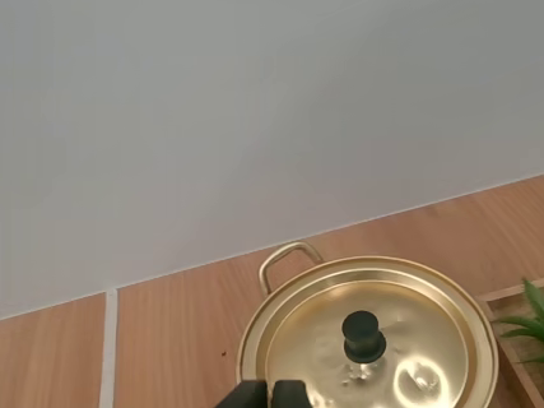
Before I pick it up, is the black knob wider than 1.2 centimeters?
yes
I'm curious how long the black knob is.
3.4 centimeters
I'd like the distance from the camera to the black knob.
30.7 centimeters
